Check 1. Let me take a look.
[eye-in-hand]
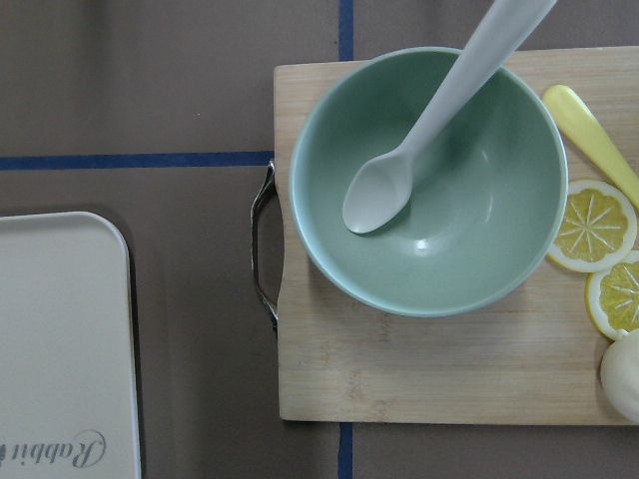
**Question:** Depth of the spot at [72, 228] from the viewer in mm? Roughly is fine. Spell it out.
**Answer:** three hundred forty millimetres

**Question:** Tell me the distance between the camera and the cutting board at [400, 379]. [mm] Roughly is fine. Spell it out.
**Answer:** three hundred three millimetres

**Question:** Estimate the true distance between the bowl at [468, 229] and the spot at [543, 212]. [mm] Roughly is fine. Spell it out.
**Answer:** forty-eight millimetres

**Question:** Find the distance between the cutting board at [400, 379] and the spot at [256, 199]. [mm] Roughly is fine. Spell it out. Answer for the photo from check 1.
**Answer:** one hundred fifty-six millimetres

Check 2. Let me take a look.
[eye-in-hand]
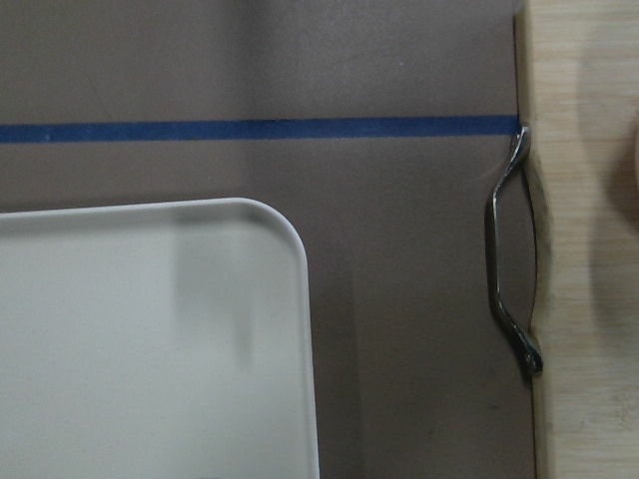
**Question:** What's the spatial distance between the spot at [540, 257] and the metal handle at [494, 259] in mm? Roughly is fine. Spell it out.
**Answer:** twenty millimetres

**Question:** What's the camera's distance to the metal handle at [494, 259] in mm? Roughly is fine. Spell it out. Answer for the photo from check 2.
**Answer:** two hundred twenty-four millimetres

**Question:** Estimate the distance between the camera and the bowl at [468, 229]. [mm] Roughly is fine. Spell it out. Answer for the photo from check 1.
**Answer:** two hundred seventy-two millimetres

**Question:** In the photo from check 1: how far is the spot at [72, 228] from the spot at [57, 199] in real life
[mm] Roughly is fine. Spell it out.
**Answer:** twenty-five millimetres

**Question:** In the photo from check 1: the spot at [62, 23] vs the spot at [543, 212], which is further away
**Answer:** the spot at [62, 23]

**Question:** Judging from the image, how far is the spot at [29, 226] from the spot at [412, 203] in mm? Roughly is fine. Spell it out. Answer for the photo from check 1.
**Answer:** two hundred eighty millimetres

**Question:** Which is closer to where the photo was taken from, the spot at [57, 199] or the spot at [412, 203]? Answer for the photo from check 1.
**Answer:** the spot at [412, 203]

